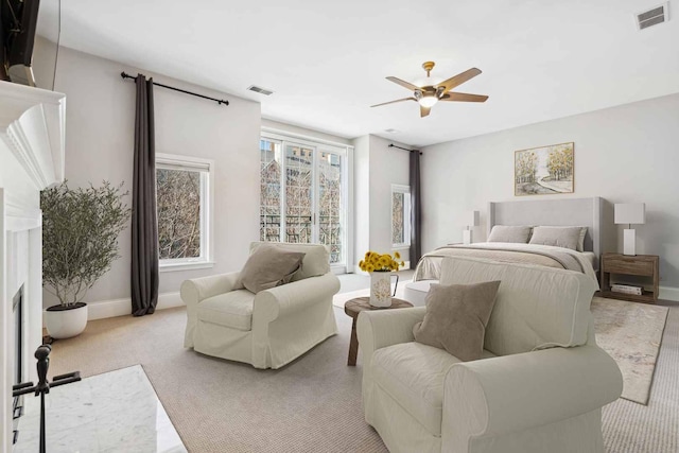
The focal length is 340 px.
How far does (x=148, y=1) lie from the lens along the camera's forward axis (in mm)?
2617

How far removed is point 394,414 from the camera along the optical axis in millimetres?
1464

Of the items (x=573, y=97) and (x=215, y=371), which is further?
(x=573, y=97)

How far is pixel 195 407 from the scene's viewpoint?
1895 mm

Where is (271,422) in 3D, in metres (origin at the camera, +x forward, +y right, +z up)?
(1.75, -0.36, -1.02)

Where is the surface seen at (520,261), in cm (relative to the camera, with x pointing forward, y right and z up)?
(380, 204, -39)

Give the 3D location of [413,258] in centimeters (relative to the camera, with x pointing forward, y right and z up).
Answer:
(725, 159, -68)

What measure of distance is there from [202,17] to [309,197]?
12.0ft

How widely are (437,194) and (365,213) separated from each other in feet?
5.73

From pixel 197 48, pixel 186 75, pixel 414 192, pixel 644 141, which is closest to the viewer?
pixel 197 48

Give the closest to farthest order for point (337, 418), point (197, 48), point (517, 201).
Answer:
point (337, 418)
point (197, 48)
point (517, 201)

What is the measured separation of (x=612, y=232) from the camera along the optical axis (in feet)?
16.3

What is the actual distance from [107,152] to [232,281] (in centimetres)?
211

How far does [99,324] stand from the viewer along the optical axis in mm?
3346

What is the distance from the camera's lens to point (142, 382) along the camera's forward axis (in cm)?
219

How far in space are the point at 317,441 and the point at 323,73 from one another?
141 inches

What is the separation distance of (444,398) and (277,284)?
1712 millimetres

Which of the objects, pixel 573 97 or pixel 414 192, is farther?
pixel 414 192

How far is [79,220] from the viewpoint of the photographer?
9.80 feet

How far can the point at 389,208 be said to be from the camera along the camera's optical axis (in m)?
6.92

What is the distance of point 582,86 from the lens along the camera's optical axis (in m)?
4.14

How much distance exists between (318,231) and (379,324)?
4.69 metres

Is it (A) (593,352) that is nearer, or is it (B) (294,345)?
(A) (593,352)
